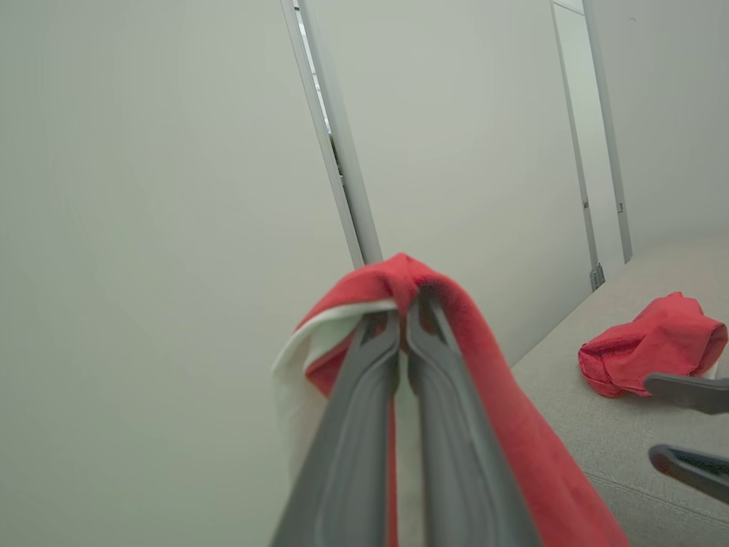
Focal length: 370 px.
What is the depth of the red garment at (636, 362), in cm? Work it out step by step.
Real size: about 17.1 cm
Endpoints: (594, 389), (708, 317)
Size in the image = sqrt((708 - 594)^2 + (389 - 317)^2) = 135 px
Distance from the camera = focal length * real size / size in the image = 370 * 17.1 / 135 = 46.9 cm
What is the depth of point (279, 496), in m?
0.63
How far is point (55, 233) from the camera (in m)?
0.43
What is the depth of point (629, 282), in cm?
89.3
